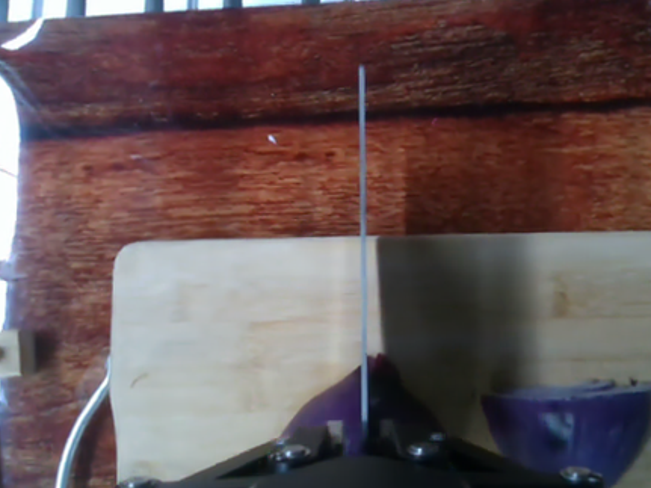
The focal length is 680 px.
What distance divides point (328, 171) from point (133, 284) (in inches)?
4.17

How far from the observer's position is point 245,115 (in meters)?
0.343

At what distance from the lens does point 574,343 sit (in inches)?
11.84

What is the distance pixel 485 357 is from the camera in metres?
0.303

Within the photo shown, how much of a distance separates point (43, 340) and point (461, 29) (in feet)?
0.833

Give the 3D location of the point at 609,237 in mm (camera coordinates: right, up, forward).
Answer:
(130, 3, 306)

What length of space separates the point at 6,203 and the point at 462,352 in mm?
231

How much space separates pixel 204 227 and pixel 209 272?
30 mm

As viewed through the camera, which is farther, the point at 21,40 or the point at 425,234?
the point at 21,40

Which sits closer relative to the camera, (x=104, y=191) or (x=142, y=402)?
(x=142, y=402)

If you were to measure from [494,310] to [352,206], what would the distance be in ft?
0.278

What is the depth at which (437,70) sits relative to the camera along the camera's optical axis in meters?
0.339

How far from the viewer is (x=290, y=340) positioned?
0.310 meters

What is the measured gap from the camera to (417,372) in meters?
0.305

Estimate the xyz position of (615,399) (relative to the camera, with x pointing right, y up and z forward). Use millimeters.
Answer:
(116, -62, 268)

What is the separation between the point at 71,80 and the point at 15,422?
6.58 inches

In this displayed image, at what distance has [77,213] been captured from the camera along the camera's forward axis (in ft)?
1.124

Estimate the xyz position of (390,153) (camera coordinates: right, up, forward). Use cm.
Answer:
(3.2, 4.5, 33.5)

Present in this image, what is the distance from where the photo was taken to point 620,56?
333mm

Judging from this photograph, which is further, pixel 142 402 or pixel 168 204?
pixel 168 204

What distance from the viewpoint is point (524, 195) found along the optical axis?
1.075 feet
